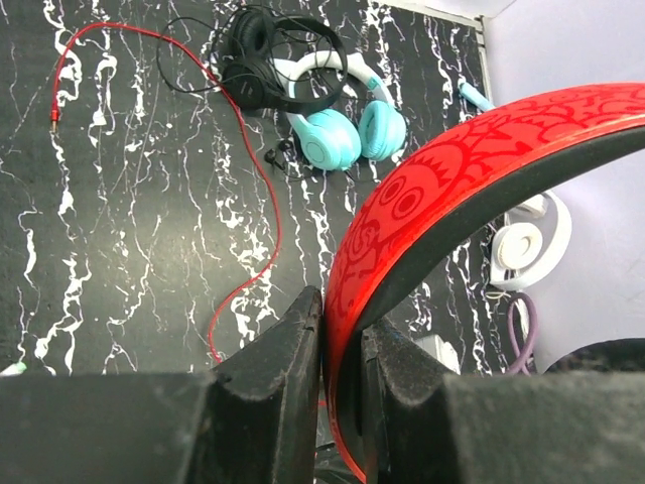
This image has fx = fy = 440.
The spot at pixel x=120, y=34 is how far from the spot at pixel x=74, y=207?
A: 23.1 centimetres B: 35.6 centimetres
A
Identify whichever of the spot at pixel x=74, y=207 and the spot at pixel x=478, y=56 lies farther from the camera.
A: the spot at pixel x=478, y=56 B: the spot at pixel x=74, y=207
A
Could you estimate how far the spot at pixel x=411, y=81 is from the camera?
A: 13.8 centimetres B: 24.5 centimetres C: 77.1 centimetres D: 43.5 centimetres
C
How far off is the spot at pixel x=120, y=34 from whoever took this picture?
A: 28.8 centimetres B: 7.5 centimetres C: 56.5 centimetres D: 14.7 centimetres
C
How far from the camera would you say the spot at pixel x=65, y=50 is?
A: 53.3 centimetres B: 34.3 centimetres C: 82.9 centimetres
A
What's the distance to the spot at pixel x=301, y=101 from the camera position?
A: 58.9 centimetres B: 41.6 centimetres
A
